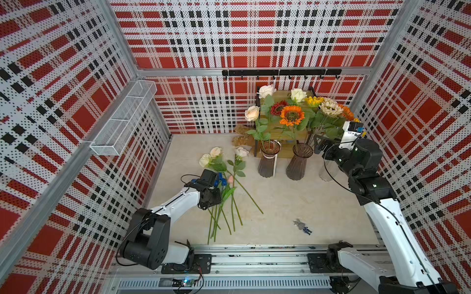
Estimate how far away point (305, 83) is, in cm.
100.3
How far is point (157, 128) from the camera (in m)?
1.173
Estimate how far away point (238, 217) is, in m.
0.878
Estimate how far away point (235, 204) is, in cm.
92.3
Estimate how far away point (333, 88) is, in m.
1.021
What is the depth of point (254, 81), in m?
0.985
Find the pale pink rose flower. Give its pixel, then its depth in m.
(267, 91), 0.796 m
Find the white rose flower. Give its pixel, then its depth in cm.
(298, 95), 80.1 cm
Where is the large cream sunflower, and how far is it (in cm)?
(329, 106), 75.4 cm
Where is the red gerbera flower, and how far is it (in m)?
(276, 108), 0.792 m
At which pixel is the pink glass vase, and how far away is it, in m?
(269, 149), 0.934 m
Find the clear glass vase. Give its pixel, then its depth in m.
(330, 168), 0.914 m
